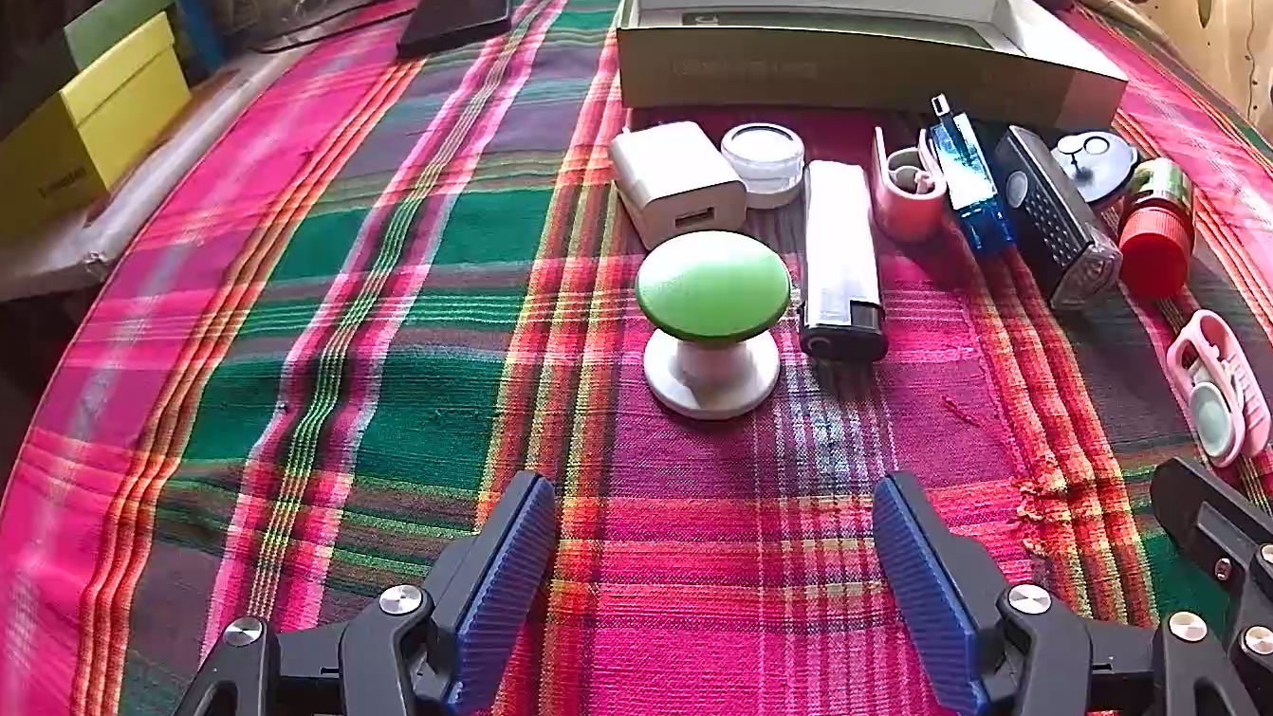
If the robot picked up the black phone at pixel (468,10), it would carry it to the green-topped round button by moving it to the right in the frame.
the depth move for the black phone to reach the green-topped round button, relative to the camera, is closer
In image terms, the vertical direction the black phone must move to reach the green-topped round button is down.
